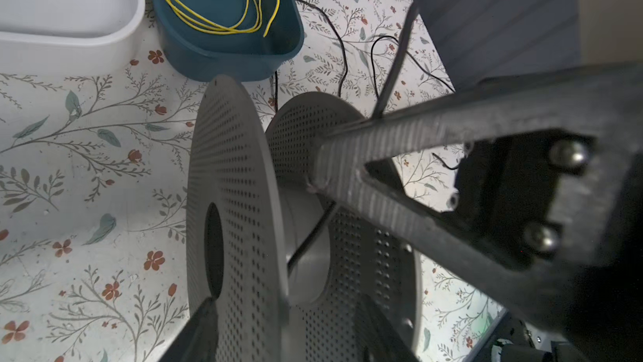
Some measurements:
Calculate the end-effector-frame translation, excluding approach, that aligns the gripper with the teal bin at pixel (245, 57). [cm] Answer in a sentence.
You'd go 3.8 cm to the left and 5.5 cm up.
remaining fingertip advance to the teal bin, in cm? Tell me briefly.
22.1 cm in the pointing direction.
